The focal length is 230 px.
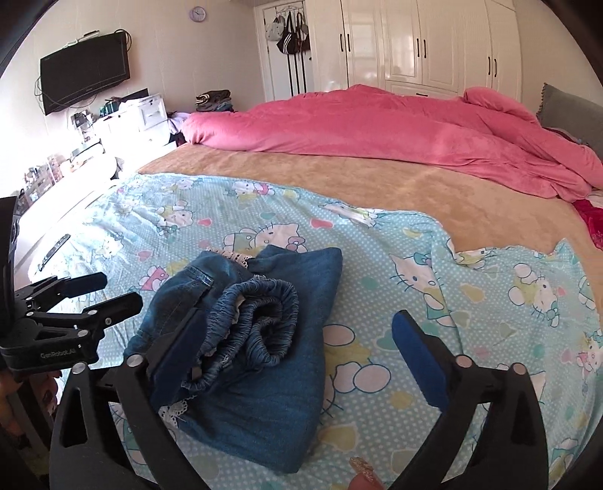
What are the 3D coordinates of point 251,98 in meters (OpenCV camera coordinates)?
(-0.657, -2.082, 2.682)

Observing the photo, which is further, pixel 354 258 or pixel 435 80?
pixel 435 80

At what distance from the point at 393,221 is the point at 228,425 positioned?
341 mm

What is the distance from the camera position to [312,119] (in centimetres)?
60.3

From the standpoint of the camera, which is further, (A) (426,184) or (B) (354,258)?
(A) (426,184)

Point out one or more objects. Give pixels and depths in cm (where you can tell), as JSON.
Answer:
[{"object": "tan blanket", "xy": [339, 184], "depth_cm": 45.4}, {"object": "wall television", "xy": [85, 72]}, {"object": "pink duvet", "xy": [377, 127], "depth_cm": 54.4}, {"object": "elastic waistband", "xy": [264, 319], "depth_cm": 18.5}]

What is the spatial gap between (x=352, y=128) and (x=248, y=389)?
0.623 meters

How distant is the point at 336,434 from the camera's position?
141 mm

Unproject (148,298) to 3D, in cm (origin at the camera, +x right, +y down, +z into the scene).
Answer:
(-21.2, 7.1, 27.1)

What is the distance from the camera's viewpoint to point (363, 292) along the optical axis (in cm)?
25.3

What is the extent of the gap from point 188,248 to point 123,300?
0.221 m

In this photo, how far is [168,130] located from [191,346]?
1893mm

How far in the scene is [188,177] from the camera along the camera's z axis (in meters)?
0.564

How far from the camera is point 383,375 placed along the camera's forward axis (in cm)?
17.7

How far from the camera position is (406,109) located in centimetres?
73.8

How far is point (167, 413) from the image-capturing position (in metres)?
0.140

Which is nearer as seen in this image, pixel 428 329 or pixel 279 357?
pixel 279 357

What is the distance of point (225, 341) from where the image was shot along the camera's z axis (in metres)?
0.165
